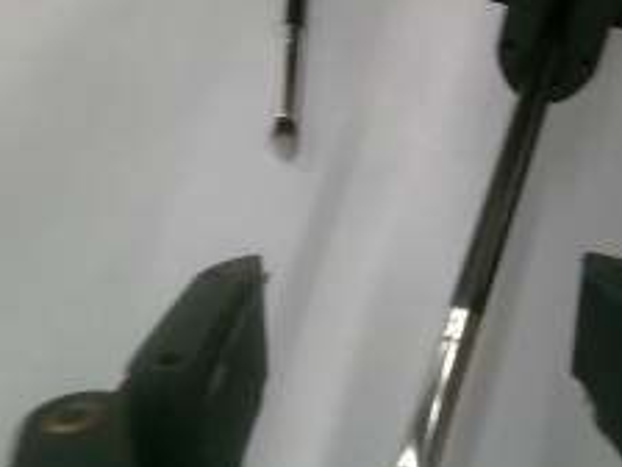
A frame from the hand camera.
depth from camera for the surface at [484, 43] 233 mm
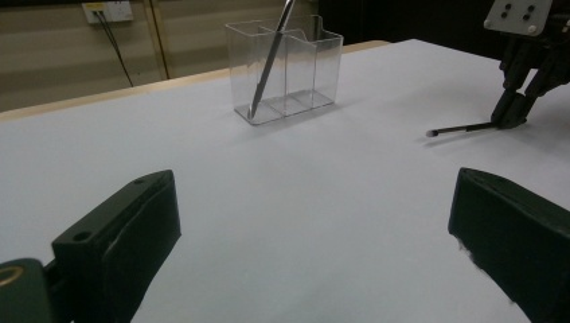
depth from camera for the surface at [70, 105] 429 mm
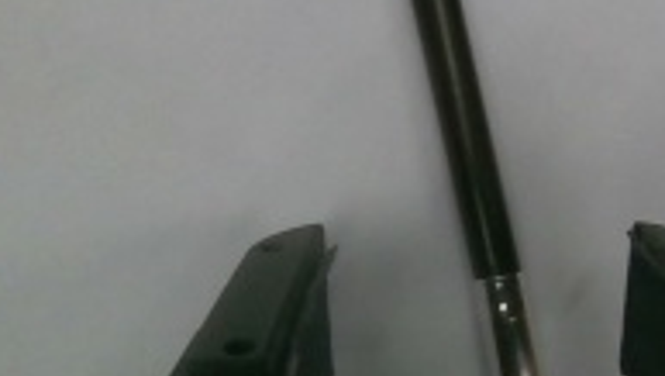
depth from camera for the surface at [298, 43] 117 mm
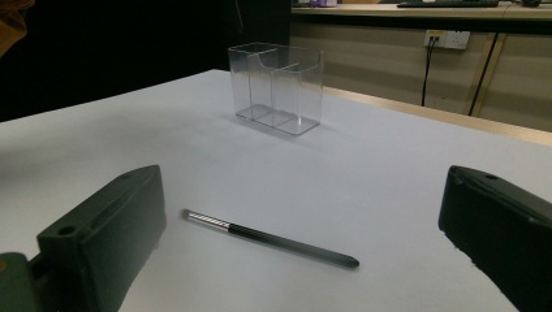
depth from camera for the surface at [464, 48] 1200 mm
